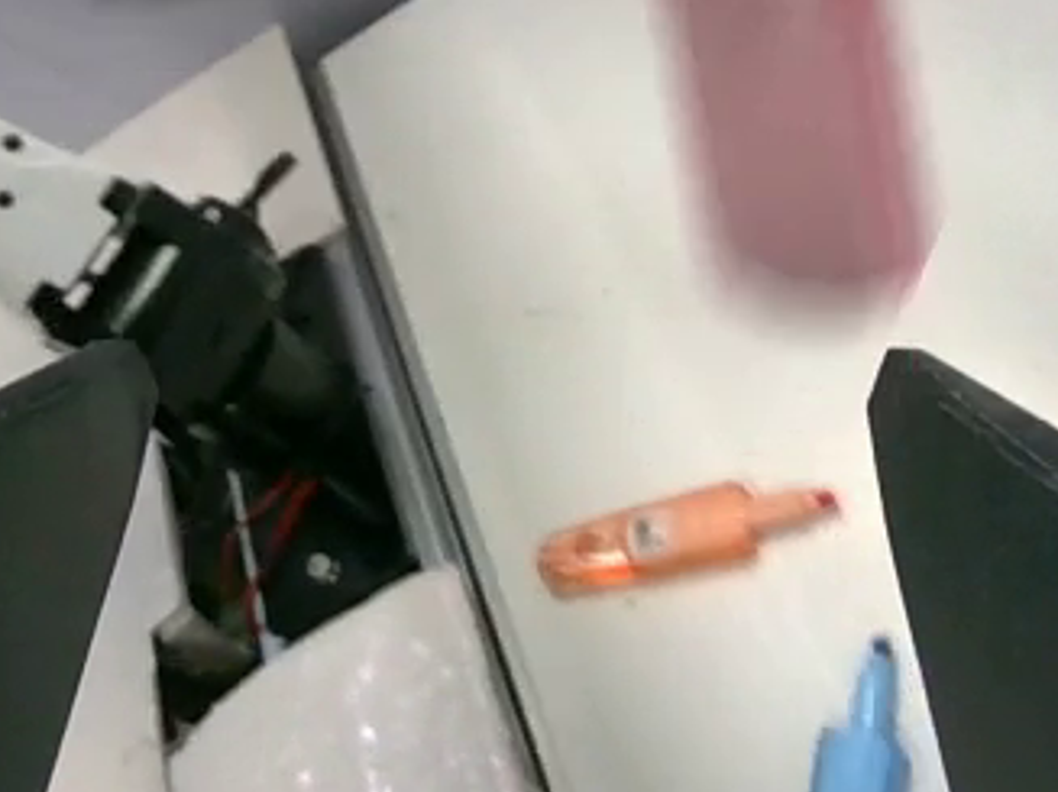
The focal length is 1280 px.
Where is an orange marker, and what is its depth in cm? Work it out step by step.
Position in the image: (713, 528)
Endpoints: (545, 576), (831, 494)
Apparent size = sqrt((831 - 545)^2 + (576 - 494)^2) = 298 px
Real size ≈ 11.0 cm
Depth = focal length * real size / apparent size = 1280 * 11.0 / 298 = 47.2 cm
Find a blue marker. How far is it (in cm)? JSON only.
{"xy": [859, 774], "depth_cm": 38.0}
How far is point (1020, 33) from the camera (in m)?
0.53
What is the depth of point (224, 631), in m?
0.54
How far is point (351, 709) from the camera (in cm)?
48.0
